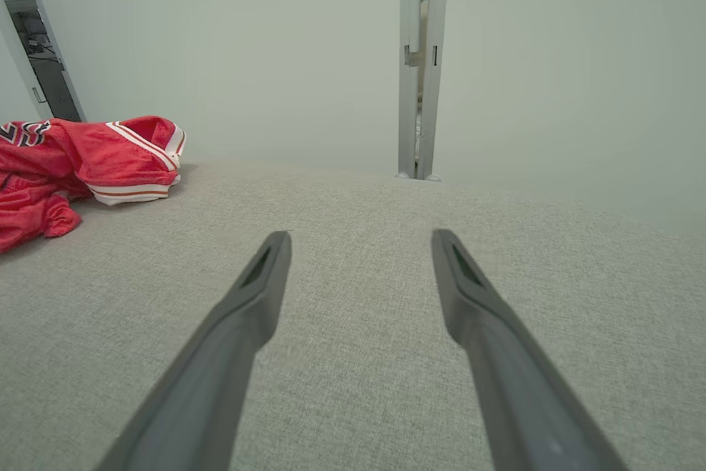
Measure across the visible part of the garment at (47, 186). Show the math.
Physical span ≈ 13.3 cm
Edges: (21, 122), (66, 232)
Span in pixels = √((66 − 21)² + (232 − 122)²) = 119 px
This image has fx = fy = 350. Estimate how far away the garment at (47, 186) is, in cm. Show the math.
Distance = focal length × physical span ÷ span in pixels = 350 × 13.3 ÷ 119 = 39.1 cm
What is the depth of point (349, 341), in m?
0.237
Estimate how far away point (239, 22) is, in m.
0.757
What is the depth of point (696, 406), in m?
0.187
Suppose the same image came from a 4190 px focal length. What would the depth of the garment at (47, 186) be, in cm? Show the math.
Distance = focal length × physical span ÷ span in pixels = 4190 × 13.3 ÷ 119 = 468.3 cm
